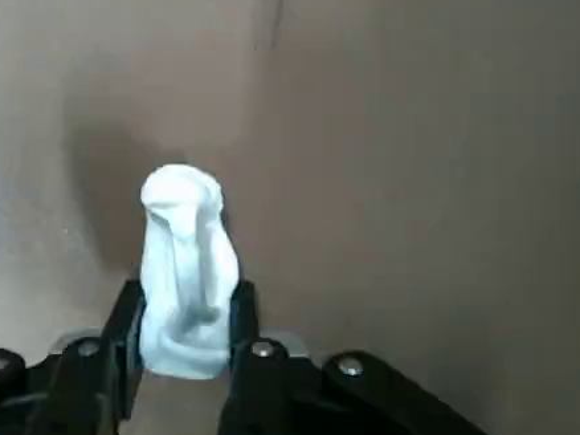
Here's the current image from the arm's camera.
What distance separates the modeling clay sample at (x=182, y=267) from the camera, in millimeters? 136mm
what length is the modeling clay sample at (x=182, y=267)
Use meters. 0.059m
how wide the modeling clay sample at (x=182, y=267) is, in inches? 1.1in
